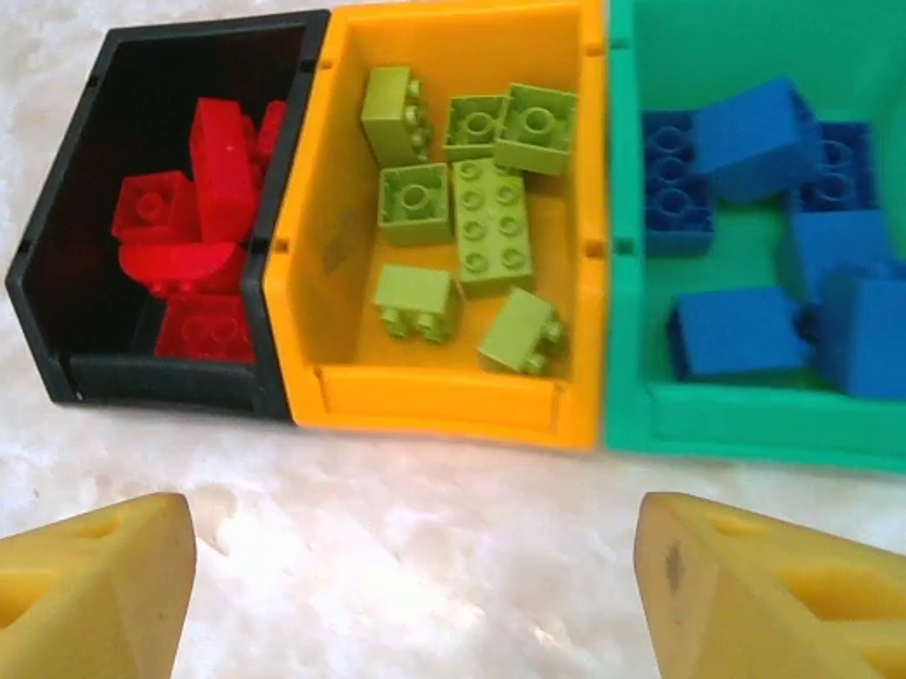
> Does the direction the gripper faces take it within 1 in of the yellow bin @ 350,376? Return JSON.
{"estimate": false}
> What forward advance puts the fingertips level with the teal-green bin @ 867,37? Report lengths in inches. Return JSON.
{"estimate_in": 8.1}
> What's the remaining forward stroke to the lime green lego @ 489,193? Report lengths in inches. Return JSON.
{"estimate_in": 9.1}
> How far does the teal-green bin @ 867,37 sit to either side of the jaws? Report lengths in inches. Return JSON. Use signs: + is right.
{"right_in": 7.0}
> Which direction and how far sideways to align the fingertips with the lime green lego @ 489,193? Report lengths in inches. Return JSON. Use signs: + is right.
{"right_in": 1.4}
